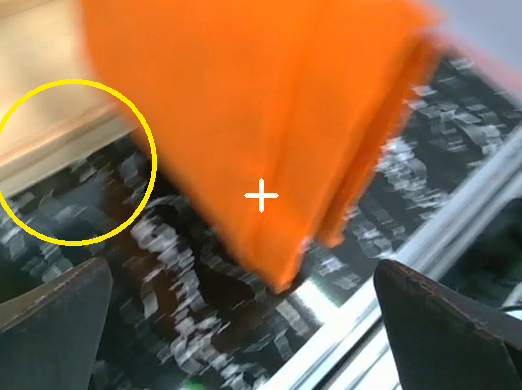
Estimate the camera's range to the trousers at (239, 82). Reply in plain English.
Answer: Depth: 268 millimeters.
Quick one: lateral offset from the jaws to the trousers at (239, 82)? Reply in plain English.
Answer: Just about 7 millimeters to the left.
